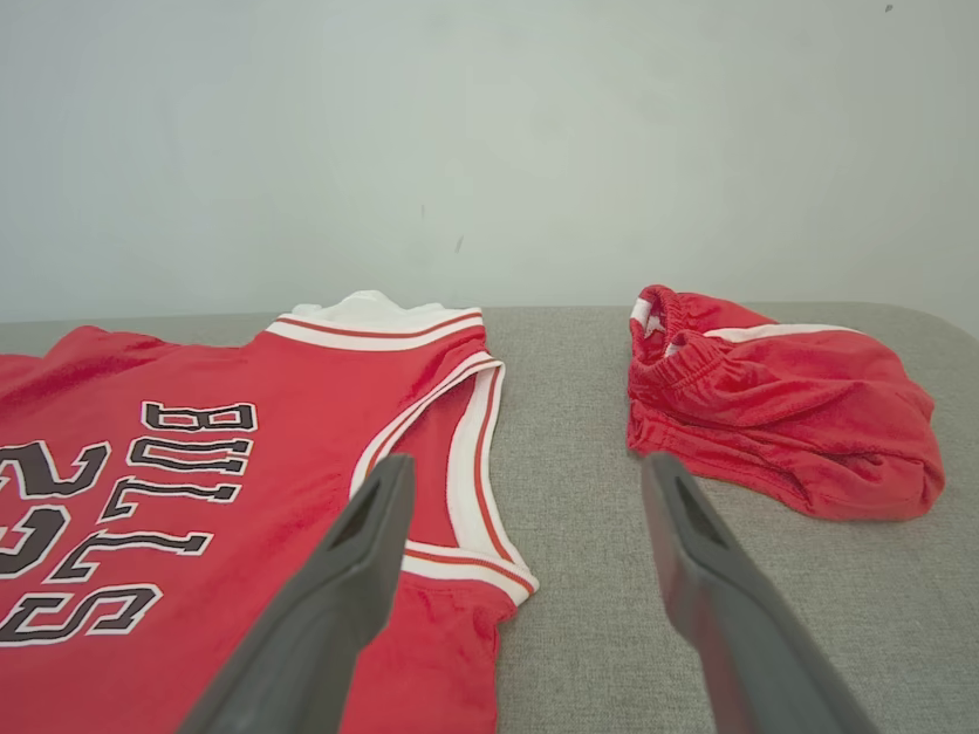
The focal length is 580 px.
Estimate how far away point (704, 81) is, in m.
0.492
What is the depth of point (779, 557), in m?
0.251
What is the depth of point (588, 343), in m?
0.399
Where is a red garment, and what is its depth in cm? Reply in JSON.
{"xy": [785, 406], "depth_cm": 27.8}
